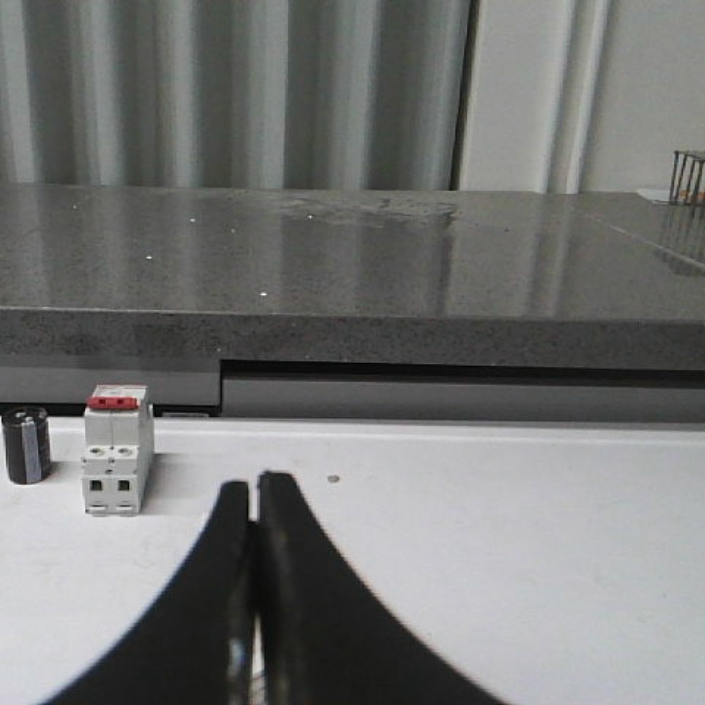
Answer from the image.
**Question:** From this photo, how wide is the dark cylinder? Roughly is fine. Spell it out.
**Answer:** Three centimetres

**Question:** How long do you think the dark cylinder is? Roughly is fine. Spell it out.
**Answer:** Five centimetres

